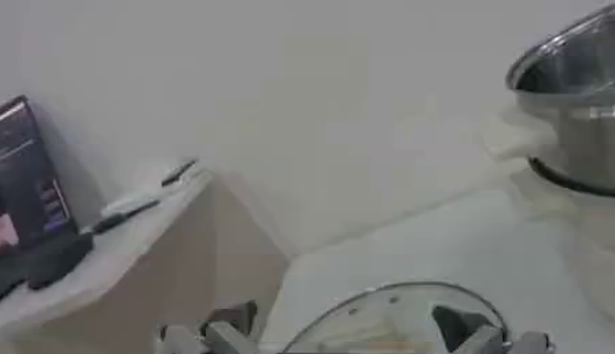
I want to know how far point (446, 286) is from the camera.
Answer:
Roughly 21.1 in.
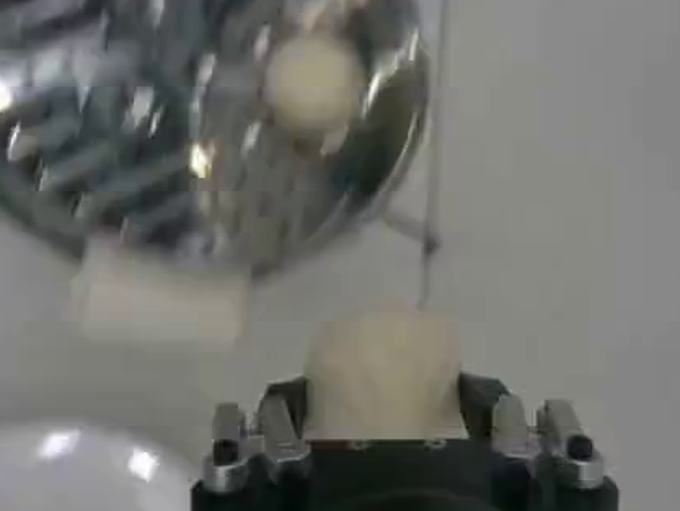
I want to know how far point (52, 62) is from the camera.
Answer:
Roughly 12.7 in.
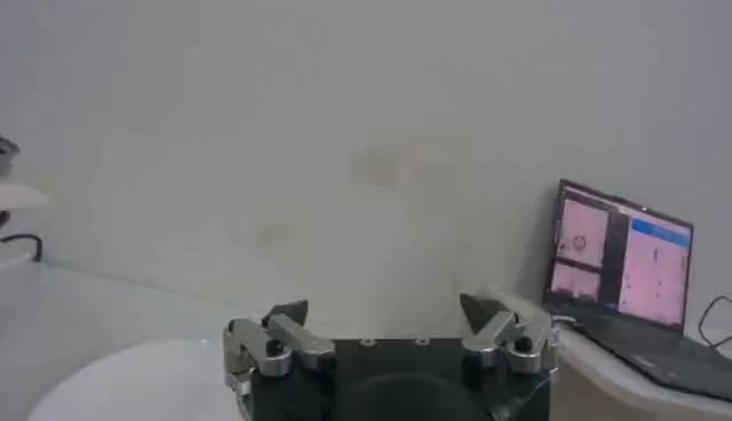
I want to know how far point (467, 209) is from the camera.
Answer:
Roughly 28.8 in.
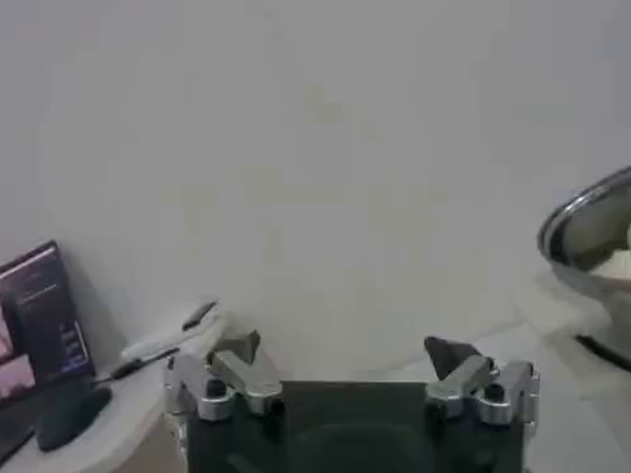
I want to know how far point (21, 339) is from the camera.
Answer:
Roughly 31.5 in.
